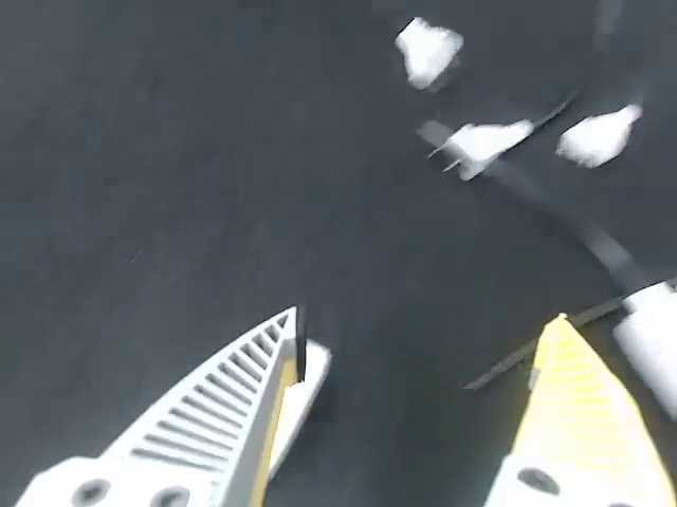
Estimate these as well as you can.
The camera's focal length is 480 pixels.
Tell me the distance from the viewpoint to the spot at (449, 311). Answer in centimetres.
It's roughly 21.6 centimetres from the lens.
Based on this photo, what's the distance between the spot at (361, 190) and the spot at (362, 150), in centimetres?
Just about 2.6 centimetres.
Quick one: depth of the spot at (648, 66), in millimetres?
The spot at (648, 66) sits about 294 millimetres away.
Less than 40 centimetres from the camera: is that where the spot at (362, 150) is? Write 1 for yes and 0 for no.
1
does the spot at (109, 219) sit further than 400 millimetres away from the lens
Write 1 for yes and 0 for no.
0
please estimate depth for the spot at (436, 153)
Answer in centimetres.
Somewhere near 25.7 centimetres.
